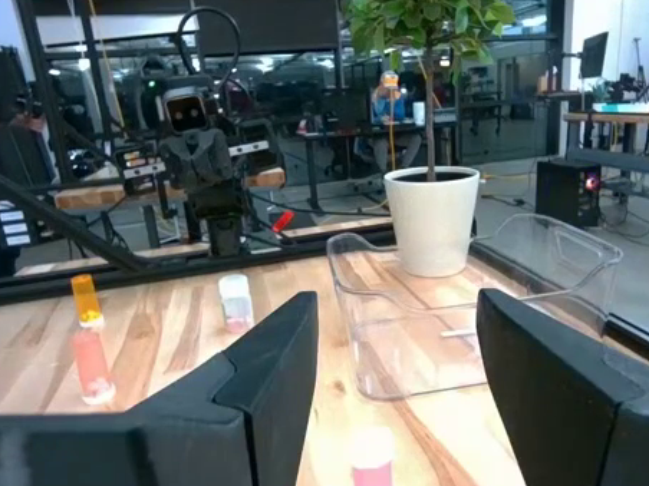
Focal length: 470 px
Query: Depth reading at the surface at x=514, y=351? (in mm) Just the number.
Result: 85
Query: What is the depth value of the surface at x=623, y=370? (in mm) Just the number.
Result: 64
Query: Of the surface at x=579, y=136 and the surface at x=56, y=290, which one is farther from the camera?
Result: surface at x=579, y=136
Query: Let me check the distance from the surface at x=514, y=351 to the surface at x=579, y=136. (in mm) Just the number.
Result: 4259
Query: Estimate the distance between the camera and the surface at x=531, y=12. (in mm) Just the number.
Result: 4482
